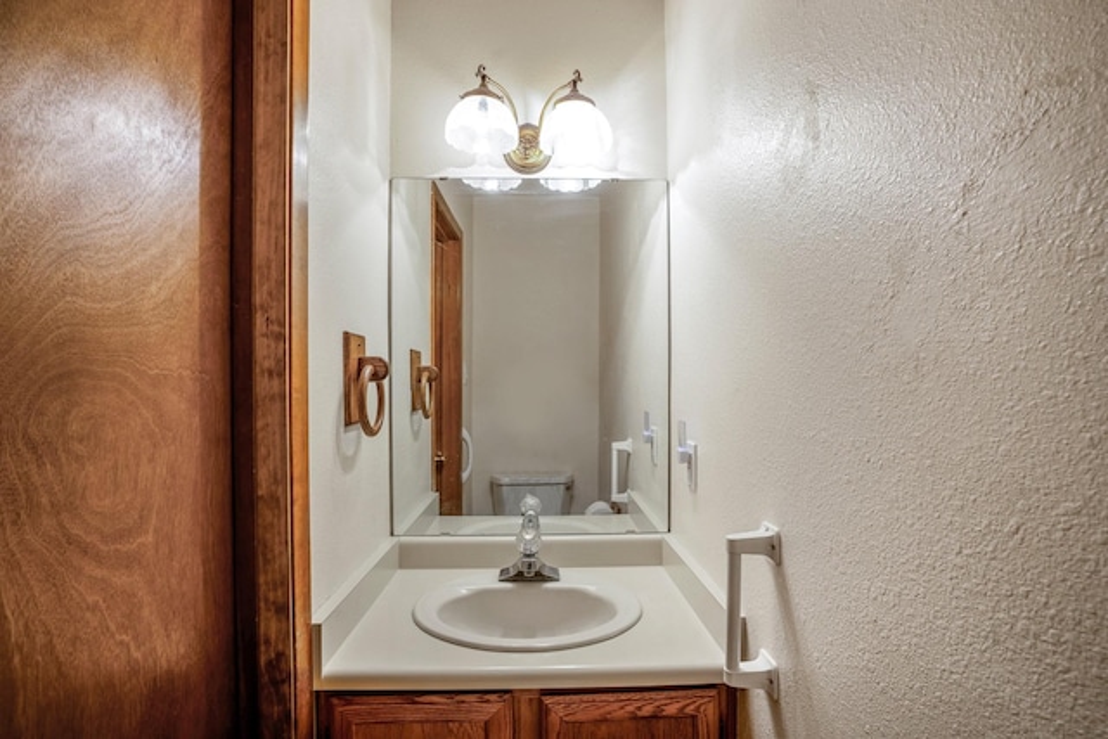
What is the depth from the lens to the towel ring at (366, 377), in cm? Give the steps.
Edges: (365, 339), (365, 435)
True span across the view ≈ 21.1 cm
Span in the image = 435 - 339 = 96 px
Focal length ≈ 540 px
Depth = focal length · true span / span in the image = 540 · 21.1 / 96 = 118.7 cm
